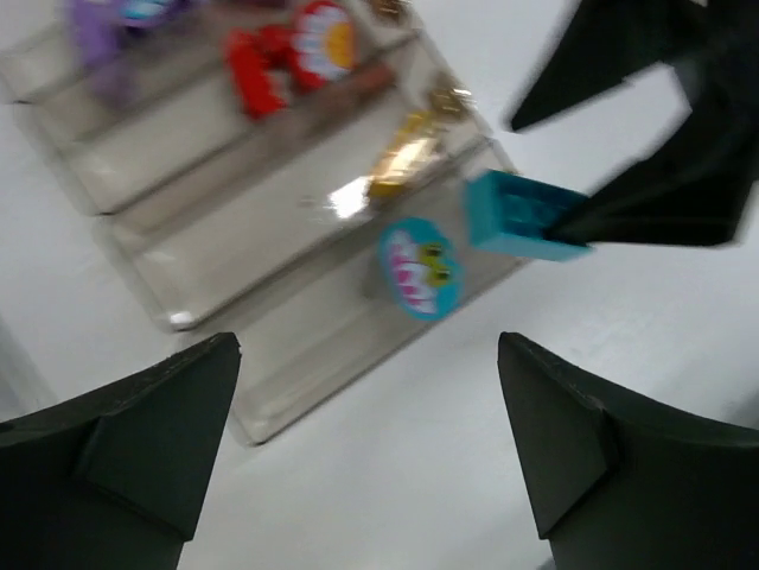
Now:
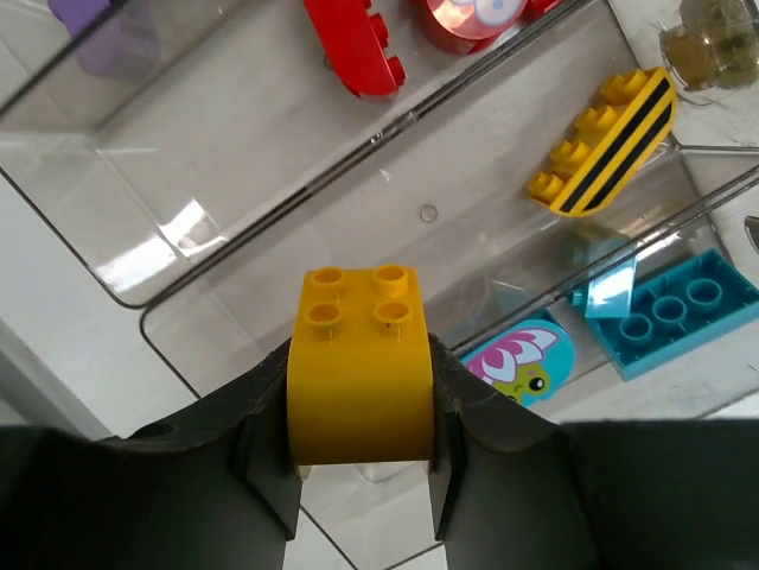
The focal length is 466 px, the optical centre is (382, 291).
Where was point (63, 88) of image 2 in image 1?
[78, 94]
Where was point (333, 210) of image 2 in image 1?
[243, 199]
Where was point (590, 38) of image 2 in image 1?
[396, 106]
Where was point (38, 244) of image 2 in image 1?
[15, 220]
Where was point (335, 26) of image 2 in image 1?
[246, 78]
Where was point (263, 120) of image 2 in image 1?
[199, 141]
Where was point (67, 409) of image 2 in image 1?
out of view
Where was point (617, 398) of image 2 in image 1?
[450, 337]
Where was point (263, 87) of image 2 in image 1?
[201, 123]
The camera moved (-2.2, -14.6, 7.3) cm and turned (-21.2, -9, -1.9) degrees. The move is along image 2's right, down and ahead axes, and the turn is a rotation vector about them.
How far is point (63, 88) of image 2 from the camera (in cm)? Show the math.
In image 1: (78, 94)
Lens distortion: small
Corrected for the turn = (78, 94) rotated by (21.2, 9, 1.9) degrees = (121, -136)
Shift in y = -136 - 88 = -224 px
Pixels from centre = -136 - 291 = -427 px
Depth = (focal length * move down - pixels from centre * move ahead) / shift = (466 * (-14.6) - (-427) * 7.3) / (-224) = (-6803.6 - (-3117.1)) / (-224) = -3686.5 / (-224) = 16.5 cm
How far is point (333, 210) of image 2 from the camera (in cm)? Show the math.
In image 1: (243, 199)
Lens distortion: small
Corrected for the turn = (243, 199) rotated by (21.2, 9, 1.9) degrees = (312, -1)
Shift in y = -1 - 210 = -211 px
Pixels from centre = -1 - 291 = -292 px
Depth = (focal length * move down - pixels from centre * move ahead) / shift = (466 * (-14.6) - (-292) * 7.3) / (-211) = (-6803.6 - (-2131.6)) / (-211) = -4672 / (-211) = 22.1 cm
